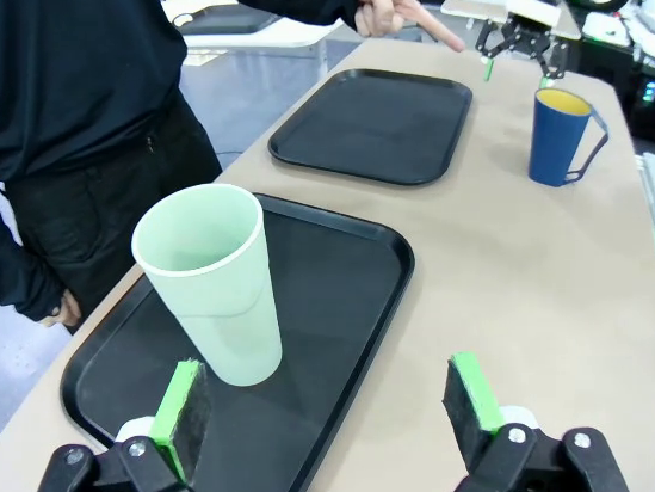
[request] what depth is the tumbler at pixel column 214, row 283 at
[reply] Around 25.0 cm.
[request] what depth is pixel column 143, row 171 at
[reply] Around 56.2 cm.
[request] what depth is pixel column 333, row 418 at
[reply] Around 33.3 cm.
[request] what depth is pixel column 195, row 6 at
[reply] Around 143.8 cm.
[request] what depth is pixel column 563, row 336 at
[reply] Around 37.1 cm.
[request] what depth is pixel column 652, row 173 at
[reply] Around 74.2 cm.
